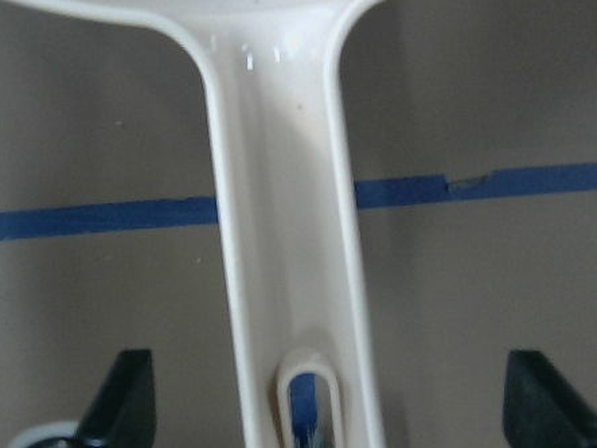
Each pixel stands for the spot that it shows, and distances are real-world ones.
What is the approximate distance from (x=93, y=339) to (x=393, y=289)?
0.109 metres

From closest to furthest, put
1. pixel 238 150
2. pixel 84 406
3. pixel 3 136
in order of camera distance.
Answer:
1. pixel 238 150
2. pixel 3 136
3. pixel 84 406

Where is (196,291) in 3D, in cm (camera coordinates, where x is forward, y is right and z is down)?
(22.2, -3.6, 2.4)

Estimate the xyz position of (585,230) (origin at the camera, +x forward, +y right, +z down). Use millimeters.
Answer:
(228, 103, 2)

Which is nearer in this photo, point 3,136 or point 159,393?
point 3,136

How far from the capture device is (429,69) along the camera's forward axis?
21.0 cm

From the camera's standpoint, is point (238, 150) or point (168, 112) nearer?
point (238, 150)

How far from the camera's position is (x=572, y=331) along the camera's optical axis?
237mm

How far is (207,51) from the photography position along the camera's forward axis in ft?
0.513

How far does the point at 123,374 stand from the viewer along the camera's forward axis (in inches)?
5.07

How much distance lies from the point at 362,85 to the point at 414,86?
1.8 centimetres

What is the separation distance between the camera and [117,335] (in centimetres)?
22.4

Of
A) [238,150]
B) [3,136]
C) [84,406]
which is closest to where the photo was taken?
[238,150]

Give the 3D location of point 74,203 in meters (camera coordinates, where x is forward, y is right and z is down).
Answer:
(0.212, -0.076, -0.007)

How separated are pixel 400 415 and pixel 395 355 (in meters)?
0.025

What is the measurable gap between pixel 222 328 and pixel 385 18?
0.395ft

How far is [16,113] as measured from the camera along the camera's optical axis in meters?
0.203

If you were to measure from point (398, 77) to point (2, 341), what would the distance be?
166mm

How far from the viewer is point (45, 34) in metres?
0.198

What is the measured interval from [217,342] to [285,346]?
2.86 inches

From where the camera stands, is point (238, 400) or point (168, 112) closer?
point (168, 112)

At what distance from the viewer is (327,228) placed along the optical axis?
158 millimetres

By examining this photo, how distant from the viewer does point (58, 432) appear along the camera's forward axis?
10.3cm
